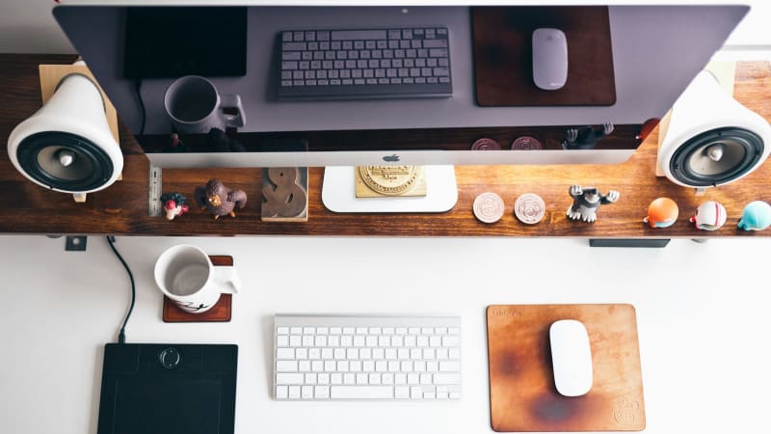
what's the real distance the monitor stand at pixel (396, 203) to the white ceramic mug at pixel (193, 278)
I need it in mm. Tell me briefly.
Close to 320 mm.

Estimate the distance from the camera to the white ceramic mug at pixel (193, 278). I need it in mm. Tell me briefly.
Looks like 1179 mm.

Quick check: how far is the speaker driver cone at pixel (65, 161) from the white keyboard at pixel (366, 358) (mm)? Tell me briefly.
Just about 495 mm.

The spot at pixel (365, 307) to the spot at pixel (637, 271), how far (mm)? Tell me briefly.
Looks like 413 mm.

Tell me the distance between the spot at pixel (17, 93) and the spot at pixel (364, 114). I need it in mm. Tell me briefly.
It's about 536 mm.

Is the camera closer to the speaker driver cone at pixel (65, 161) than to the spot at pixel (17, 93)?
yes

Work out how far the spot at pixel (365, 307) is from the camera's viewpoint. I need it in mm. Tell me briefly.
Approximately 1198 mm.

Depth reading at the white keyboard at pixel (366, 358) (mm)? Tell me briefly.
Approximately 1174 mm.

